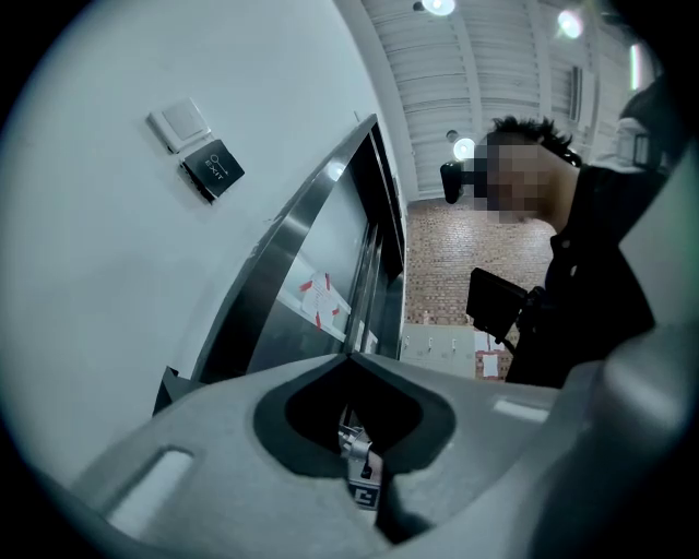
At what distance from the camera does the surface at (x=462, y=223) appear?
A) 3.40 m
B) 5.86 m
A
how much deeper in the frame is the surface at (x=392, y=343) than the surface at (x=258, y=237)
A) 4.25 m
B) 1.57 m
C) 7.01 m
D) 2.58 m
B
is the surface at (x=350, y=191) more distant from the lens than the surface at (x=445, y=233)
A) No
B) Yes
A
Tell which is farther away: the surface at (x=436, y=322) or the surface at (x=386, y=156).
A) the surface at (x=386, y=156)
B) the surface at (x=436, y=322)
B
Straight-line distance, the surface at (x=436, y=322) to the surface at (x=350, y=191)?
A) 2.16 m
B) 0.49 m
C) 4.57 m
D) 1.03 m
A
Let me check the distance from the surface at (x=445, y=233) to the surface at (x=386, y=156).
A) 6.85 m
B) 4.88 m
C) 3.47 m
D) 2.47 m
D
